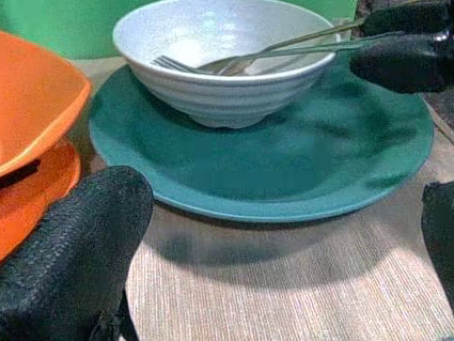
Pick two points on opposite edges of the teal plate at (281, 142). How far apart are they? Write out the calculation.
Physical size ≈ 19.4 cm
Endpoints: (96, 146), (432, 139)
Size in pixels = √((432 - 96)² + (146 - 139)²) = 336 px
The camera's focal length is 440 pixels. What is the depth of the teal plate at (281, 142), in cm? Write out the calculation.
Distance from the camera = focal length · physical size / size in pixels = 440 · 19.4 / 336 = 25.4 cm
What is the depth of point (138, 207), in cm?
9.2
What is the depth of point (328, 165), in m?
0.275
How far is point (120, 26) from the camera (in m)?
0.293
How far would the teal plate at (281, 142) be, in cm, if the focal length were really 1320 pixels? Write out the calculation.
Distance from the camera = focal length · physical size / size in pixels = 1320 · 19.4 / 336 = 76.2 cm
